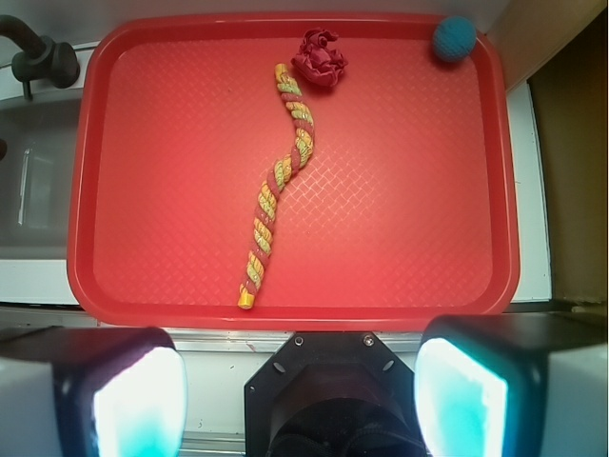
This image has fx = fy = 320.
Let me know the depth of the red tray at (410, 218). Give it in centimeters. ~28.2 cm
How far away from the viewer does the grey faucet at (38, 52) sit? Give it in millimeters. ~267 mm
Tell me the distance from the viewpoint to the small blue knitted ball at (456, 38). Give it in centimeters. ~27.2 cm
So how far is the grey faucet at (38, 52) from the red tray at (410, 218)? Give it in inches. ~15.0 in
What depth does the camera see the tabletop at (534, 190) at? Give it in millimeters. ~285 mm
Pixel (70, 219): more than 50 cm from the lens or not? nope
